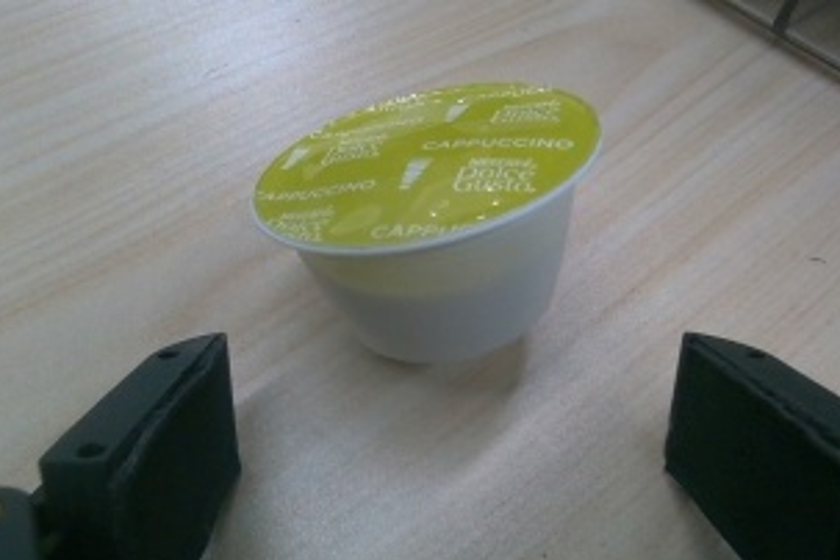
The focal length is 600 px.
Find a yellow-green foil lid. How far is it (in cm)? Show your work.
Location: (417, 170)
Edges: (256, 202), (599, 134)
Span in the image = sqrt((599 - 256)^2 + (202 - 134)^2) = 350 px
Real span ≈ 5.1 cm
Depth = focal length * real span / span in the image = 600 * 5.1 / 350 = 8.7 cm
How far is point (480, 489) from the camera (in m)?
0.10
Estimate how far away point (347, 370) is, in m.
0.12
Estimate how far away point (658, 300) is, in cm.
12.2
